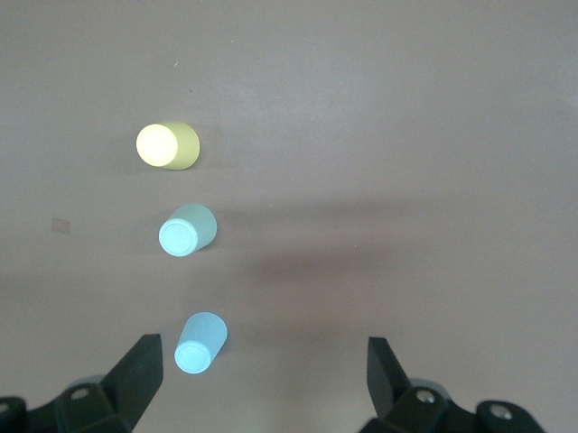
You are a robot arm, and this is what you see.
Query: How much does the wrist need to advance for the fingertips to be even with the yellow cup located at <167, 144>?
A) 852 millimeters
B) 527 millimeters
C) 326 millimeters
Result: C)
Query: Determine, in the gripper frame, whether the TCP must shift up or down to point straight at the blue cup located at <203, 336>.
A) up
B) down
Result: B)
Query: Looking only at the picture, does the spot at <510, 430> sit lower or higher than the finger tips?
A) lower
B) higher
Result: A)
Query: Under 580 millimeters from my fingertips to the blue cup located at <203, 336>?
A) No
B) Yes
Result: B)
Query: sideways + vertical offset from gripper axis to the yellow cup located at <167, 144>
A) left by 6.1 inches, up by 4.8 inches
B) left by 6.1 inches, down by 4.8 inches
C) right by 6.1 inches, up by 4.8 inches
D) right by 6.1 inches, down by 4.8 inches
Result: A)
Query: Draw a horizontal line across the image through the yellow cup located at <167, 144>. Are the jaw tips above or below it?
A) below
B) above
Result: A)
